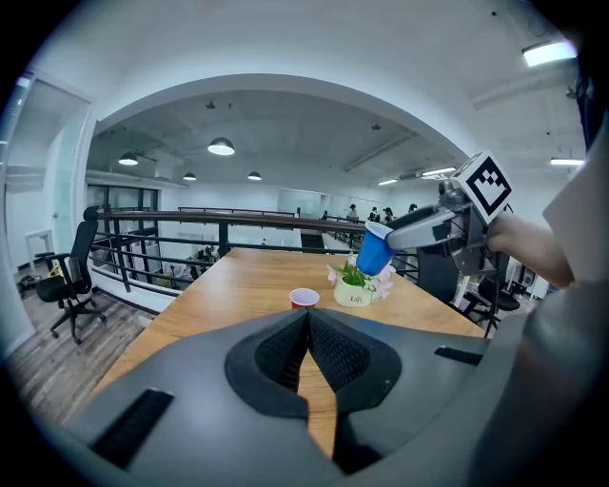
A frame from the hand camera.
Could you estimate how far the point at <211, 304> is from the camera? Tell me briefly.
It's 1.2 feet away.
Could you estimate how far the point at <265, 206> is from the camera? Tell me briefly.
It's 19.2 feet away.
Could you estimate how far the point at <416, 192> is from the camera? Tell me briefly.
It's 15.9 feet away.
